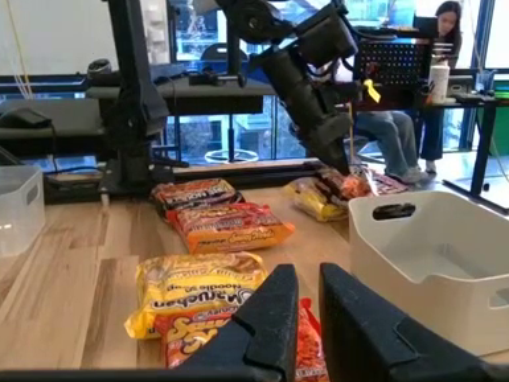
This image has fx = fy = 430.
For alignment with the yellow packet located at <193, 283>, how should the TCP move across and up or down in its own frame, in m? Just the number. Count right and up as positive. -0.080, -0.142
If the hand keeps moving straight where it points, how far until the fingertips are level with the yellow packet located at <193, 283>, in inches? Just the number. 9.4
